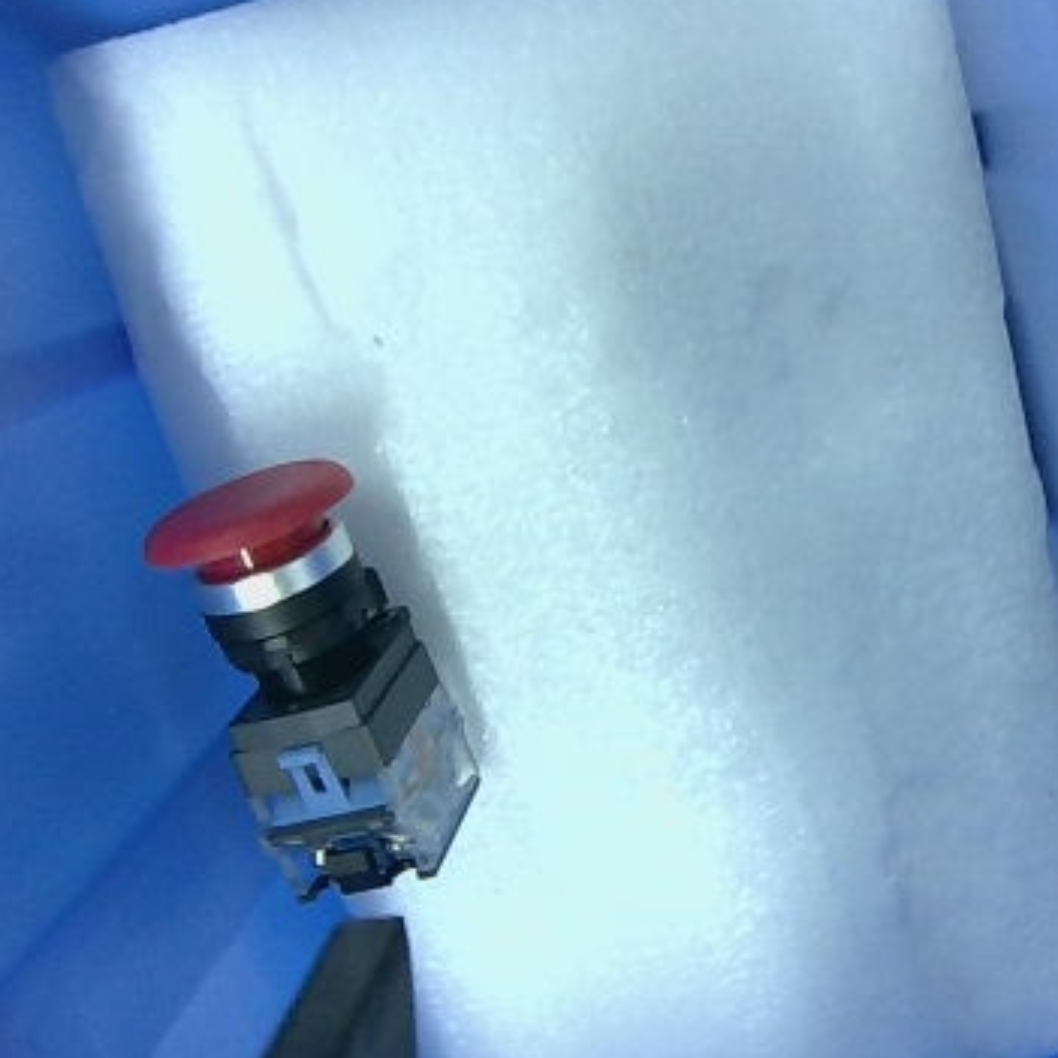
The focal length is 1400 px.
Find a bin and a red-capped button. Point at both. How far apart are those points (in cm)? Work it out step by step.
Bin: pixel (64, 938), depth: about 22.4 cm
Red-capped button: pixel (245, 529), depth: about 24.2 cm
Difference across the image: about 6.9 cm
Depth difference = 24.2 - 22.4 = 1.8 cm
Total distance = sqrt(difference across the image^2 + depth difference^2) = sqrt(6.9^2 + 1.8^2) = 7.1 cm
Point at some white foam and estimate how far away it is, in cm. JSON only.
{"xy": [580, 230], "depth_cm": 25.8}
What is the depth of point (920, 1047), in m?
0.29
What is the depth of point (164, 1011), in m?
0.24
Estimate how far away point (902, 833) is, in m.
0.28
